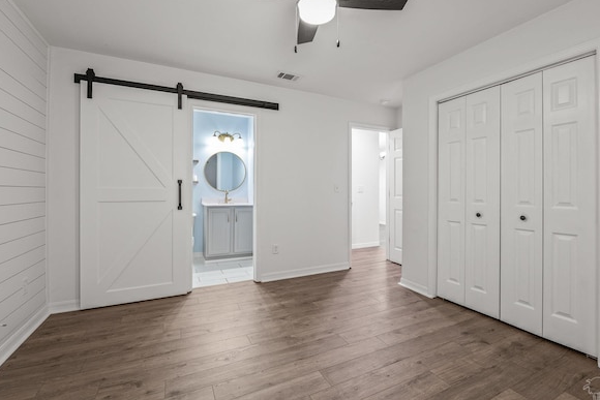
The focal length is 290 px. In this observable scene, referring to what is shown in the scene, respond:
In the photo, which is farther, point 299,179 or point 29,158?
point 299,179

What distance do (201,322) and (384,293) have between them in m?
1.99

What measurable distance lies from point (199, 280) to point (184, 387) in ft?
7.22

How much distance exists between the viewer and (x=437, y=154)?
312 cm

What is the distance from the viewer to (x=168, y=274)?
333cm

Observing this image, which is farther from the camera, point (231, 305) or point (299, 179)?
point (299, 179)

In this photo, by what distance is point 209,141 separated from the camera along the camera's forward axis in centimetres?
525

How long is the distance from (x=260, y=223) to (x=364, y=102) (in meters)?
2.47

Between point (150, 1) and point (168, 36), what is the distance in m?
0.49

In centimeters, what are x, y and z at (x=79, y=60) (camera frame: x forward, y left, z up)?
(292, 219, 140)

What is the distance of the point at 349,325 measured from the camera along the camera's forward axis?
2.59 metres

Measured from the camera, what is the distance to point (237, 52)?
2.89m

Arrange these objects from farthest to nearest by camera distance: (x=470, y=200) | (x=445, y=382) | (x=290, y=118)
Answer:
(x=290, y=118), (x=470, y=200), (x=445, y=382)

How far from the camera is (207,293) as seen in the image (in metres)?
3.44

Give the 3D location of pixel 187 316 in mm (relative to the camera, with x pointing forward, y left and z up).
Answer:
(2821, 1060, -1106)

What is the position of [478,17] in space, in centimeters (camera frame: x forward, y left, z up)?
(222, -143, 147)

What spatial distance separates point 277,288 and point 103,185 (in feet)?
7.21

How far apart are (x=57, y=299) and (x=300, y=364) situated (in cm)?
254

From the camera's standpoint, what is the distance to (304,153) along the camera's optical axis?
405cm

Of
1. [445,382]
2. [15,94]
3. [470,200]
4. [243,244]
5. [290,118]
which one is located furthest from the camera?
[243,244]

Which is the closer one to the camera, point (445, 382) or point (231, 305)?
point (445, 382)

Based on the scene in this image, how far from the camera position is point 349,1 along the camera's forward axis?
1.72 m

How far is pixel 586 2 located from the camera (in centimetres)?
192
